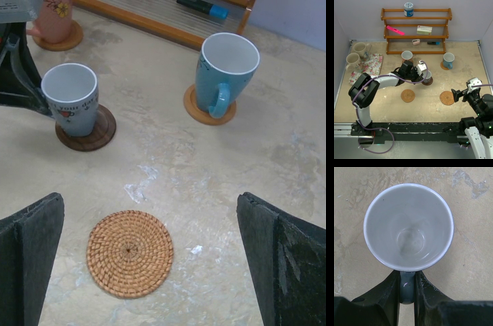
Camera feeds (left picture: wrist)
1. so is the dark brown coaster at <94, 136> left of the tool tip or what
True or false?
True
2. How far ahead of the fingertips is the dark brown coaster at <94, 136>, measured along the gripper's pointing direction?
0.227 m
